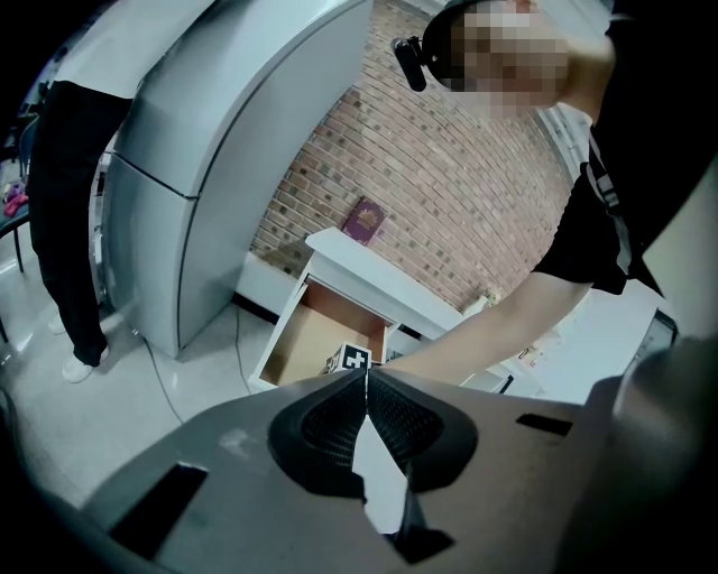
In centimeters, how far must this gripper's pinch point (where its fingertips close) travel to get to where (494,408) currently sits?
7.7

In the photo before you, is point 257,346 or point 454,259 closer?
point 257,346

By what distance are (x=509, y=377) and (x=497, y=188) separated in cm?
139.1

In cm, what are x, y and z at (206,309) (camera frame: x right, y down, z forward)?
(-73.4, 11.0, 63.7)

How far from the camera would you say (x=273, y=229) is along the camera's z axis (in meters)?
0.841

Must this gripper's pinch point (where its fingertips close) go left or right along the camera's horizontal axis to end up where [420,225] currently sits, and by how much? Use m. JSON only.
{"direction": "right", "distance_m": 0.321}

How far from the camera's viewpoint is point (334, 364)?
0.299m

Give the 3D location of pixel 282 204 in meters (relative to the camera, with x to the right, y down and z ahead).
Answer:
(-0.420, -0.433, 0.796)

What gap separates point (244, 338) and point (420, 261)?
1.100 meters

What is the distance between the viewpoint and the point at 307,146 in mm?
690

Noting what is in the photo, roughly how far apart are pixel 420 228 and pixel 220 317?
48.70 inches

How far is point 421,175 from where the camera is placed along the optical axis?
79.4cm

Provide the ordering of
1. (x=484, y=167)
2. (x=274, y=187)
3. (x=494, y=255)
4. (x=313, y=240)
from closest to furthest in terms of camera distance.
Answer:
(x=313, y=240) < (x=274, y=187) < (x=484, y=167) < (x=494, y=255)

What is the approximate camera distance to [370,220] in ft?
2.723

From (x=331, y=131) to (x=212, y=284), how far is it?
91.7cm

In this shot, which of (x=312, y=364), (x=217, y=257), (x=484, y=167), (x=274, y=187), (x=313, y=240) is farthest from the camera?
(x=484, y=167)

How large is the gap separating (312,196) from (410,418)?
945 millimetres

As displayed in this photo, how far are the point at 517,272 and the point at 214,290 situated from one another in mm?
1998

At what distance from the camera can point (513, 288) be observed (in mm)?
1147

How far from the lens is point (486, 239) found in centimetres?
96.3

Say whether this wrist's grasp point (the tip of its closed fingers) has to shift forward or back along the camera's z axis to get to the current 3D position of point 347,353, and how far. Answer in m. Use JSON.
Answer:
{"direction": "forward", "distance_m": 0.199}

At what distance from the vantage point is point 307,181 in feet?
2.504

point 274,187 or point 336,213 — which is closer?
point 274,187

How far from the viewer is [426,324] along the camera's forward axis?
1.479 ft

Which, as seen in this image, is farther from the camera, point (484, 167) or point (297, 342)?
point (484, 167)

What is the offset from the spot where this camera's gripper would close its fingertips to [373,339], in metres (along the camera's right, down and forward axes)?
(0.028, 0.120, 0.437)

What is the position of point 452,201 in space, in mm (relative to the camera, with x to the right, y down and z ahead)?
(524, -497, 857)
